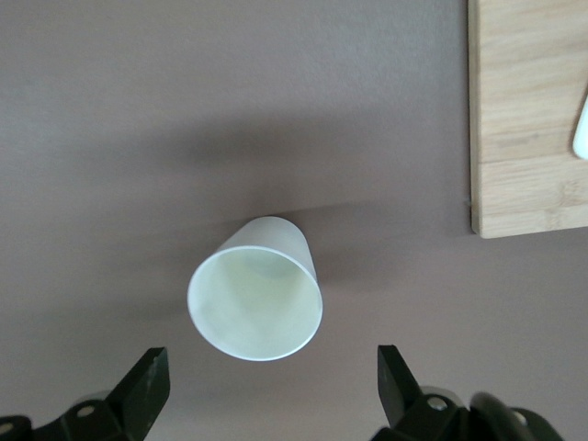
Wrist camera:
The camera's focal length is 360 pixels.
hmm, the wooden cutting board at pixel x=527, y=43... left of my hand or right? right
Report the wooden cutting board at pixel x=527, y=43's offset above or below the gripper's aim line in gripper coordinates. 6.3 inches up
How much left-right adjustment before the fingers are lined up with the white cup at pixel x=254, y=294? 0.7 inches to the left
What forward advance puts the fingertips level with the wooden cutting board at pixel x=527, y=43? 2.5 inches
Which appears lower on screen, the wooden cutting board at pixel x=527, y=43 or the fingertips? the fingertips
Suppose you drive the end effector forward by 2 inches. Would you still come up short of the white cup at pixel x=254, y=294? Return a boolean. true
